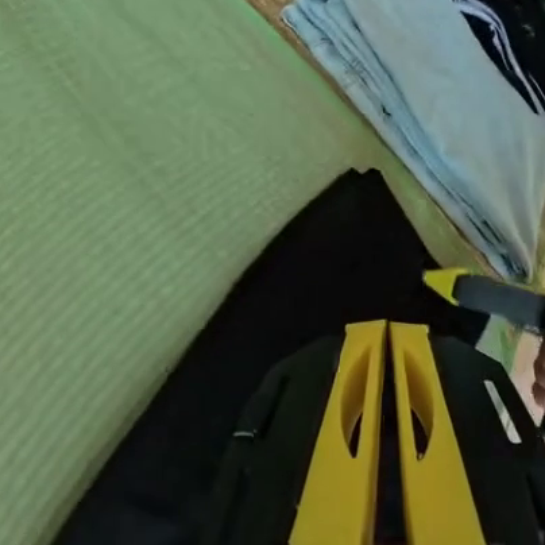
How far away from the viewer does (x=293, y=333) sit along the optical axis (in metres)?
0.276

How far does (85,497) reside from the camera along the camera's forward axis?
18.1 cm

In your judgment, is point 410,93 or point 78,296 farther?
point 410,93

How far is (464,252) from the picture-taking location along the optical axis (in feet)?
1.375

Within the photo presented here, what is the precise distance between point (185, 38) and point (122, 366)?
0.298 metres

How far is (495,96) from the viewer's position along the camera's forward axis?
0.499 metres

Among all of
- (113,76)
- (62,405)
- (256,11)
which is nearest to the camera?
(62,405)

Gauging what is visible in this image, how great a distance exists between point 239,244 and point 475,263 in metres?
0.298

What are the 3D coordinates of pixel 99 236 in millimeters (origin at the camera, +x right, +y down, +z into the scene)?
(-117, -26, 251)

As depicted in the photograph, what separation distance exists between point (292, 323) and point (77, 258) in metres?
0.154

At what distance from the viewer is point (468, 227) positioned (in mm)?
423

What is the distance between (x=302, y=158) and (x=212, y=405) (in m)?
0.231

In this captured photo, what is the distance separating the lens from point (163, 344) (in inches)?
9.67

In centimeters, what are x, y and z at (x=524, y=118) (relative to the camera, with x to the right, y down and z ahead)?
(39.2, -27.9, 52.0)

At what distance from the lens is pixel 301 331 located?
280 millimetres

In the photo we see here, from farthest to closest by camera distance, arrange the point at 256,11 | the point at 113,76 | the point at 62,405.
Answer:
the point at 256,11, the point at 113,76, the point at 62,405

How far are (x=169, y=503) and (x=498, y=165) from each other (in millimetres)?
528

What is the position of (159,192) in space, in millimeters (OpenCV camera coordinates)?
(-84, -59, 281)

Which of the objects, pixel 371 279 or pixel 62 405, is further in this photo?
pixel 371 279

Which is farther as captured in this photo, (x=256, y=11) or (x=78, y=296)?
(x=256, y=11)

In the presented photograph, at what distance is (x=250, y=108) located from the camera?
34.6 cm

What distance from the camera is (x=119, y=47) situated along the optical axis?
0.304m

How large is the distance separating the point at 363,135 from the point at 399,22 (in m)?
0.181
